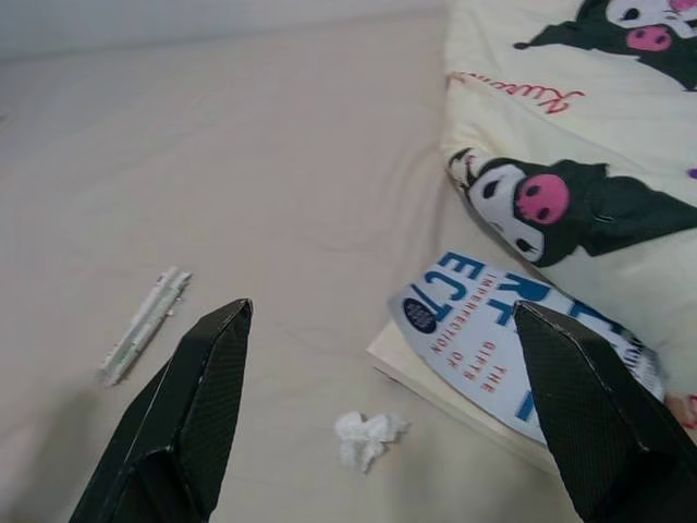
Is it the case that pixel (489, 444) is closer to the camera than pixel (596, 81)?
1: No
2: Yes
2

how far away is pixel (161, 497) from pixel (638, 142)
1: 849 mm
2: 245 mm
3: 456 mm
3

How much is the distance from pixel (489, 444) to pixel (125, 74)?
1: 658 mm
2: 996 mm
2

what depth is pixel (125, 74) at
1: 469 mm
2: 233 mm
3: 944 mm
3

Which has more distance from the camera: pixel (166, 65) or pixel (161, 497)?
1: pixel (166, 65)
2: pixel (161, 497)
1

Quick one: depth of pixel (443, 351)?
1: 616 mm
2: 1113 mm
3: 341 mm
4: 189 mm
3

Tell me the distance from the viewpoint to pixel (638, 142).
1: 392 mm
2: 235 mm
1

